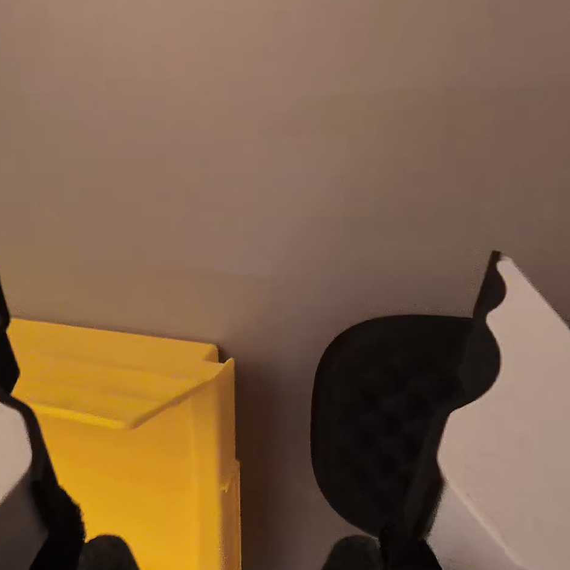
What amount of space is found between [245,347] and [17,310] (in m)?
0.155

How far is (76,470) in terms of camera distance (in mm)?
328

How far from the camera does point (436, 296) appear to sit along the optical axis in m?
0.236

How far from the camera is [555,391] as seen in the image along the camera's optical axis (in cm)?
8.7

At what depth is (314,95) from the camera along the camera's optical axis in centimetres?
22.1

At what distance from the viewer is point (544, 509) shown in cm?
6.8

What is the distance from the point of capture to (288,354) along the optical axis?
0.264m

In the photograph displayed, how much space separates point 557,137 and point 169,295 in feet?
0.646

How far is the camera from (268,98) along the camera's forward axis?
0.742 feet

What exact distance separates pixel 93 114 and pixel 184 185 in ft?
0.203

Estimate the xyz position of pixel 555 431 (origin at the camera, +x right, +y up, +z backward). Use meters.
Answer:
(0.041, -0.022, -0.079)

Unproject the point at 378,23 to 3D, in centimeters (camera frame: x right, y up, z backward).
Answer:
(3.7, 10.9, -20.8)

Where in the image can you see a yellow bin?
(152,426)

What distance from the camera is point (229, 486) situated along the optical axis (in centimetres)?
24.6
